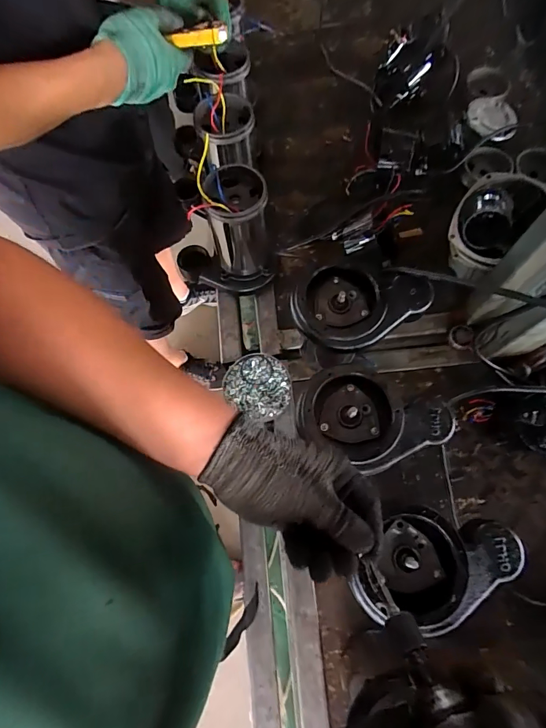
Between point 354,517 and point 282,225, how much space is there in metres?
0.56

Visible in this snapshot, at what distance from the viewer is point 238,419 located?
31.0 centimetres

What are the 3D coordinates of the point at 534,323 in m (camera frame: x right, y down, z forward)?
(0.336, -0.052, 0.504)

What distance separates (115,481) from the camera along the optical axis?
0.28 meters

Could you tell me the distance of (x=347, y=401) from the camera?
45.5 cm

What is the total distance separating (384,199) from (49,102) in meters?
0.47

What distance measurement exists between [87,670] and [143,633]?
0.04m

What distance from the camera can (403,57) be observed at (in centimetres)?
74.8

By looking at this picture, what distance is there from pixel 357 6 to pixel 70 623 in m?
1.17

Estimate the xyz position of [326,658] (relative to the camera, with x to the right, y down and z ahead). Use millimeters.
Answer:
(70, 387, 514)

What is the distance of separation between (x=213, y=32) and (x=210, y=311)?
1.11 m

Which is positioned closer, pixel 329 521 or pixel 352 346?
pixel 329 521

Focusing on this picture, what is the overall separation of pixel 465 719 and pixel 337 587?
14.36 inches

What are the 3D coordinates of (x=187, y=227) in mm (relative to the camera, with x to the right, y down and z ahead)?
(-229, -366, 1050)

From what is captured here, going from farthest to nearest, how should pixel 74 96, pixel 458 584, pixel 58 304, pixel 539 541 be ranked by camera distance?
pixel 539 541 → pixel 74 96 → pixel 458 584 → pixel 58 304

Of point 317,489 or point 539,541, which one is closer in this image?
point 317,489

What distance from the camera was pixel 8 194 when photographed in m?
0.60

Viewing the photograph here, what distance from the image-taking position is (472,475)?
58.1 cm

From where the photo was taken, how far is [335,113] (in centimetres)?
79.0

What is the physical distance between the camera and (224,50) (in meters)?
0.63

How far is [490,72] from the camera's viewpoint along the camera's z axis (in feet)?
2.67

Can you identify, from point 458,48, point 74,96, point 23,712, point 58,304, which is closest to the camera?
point 23,712

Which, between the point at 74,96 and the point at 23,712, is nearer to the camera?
the point at 23,712
